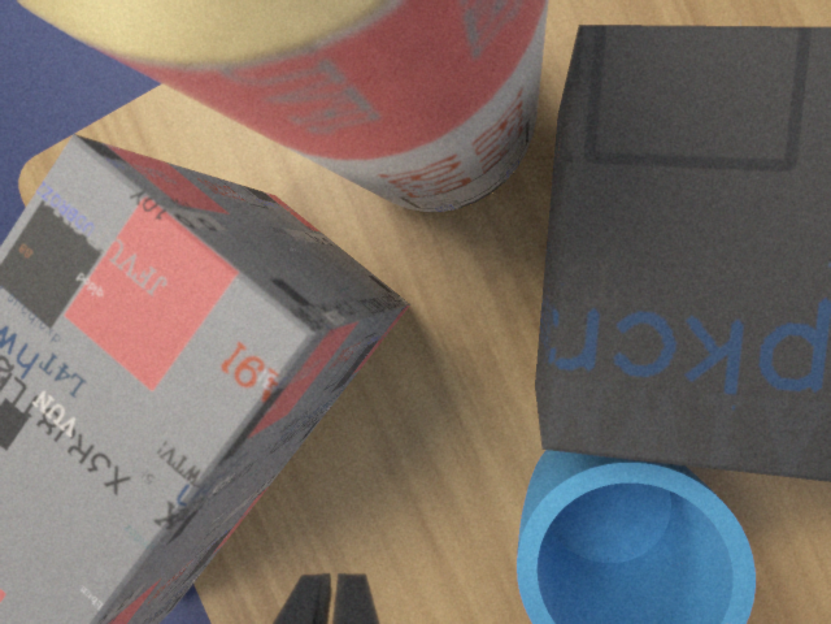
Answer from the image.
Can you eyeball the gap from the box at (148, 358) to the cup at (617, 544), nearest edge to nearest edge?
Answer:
5.1 centimetres
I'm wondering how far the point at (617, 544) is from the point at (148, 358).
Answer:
13.0 centimetres
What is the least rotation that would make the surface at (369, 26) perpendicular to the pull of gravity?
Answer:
90°
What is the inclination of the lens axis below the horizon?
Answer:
80°
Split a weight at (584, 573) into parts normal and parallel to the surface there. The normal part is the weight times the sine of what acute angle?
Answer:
6°
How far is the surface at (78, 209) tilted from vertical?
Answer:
90°
